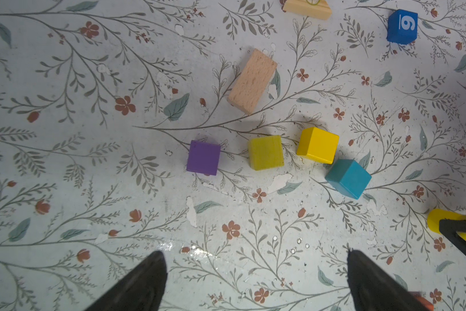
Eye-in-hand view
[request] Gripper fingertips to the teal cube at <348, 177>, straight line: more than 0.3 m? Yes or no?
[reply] No
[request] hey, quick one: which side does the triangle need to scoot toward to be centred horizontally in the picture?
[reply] Left
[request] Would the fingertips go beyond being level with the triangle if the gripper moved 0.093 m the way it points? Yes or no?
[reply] No
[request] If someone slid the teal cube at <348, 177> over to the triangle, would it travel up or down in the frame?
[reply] Up
